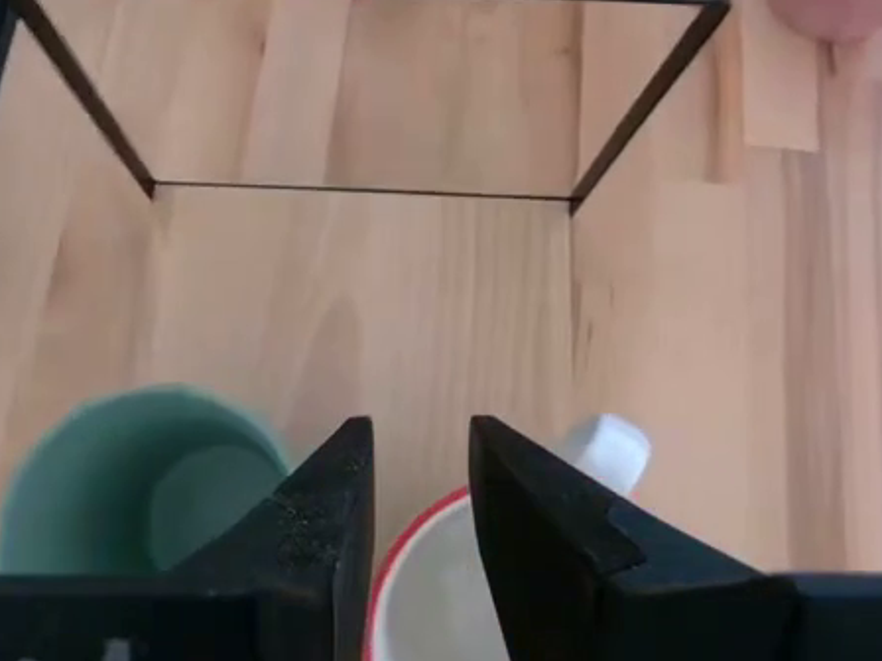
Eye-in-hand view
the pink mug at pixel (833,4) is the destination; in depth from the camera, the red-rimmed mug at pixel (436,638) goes farther
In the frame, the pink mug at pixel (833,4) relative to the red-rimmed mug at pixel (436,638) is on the right.
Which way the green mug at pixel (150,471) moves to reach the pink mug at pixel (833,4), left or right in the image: right.
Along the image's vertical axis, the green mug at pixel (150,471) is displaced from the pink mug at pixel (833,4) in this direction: down.
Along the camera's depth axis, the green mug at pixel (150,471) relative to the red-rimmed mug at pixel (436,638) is farther.
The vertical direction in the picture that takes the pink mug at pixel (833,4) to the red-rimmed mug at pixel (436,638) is down.
